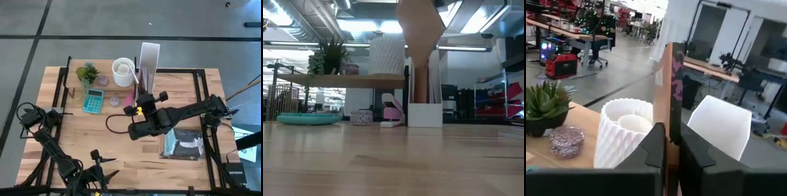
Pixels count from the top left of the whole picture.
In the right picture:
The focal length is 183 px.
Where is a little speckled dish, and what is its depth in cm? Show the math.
Position in the image: (566, 140)
Edges: (566, 125), (566, 158)
Span in pixels = 158 − 125 = 33 px
Actual span ≈ 6.4 cm
Distance from the camera = focal length × actual span / span in pixels = 183 × 6.4 / 33 = 35.5 cm
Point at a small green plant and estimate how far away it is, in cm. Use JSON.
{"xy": [539, 107], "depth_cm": 33.1}
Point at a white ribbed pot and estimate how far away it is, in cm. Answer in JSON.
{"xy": [624, 132], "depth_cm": 25.8}
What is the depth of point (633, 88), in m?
3.46
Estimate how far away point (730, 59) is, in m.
3.38
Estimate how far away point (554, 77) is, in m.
2.93
